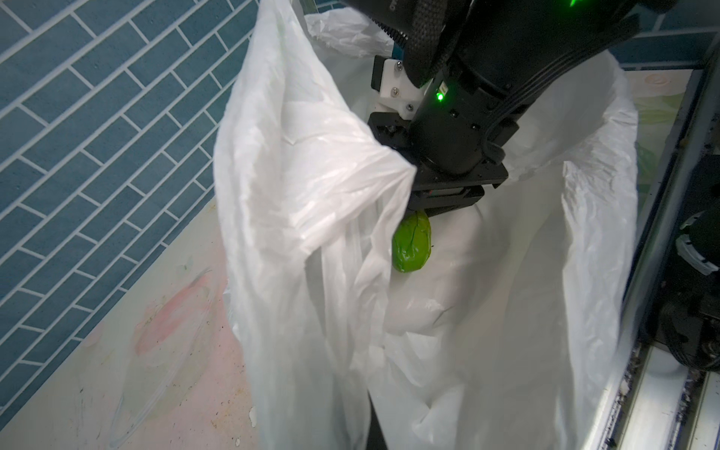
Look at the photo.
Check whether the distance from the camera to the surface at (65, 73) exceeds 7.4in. Yep
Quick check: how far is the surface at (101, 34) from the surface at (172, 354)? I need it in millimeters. Around 521mm
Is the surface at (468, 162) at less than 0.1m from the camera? Nope
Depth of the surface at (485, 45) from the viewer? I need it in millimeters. Around 105mm
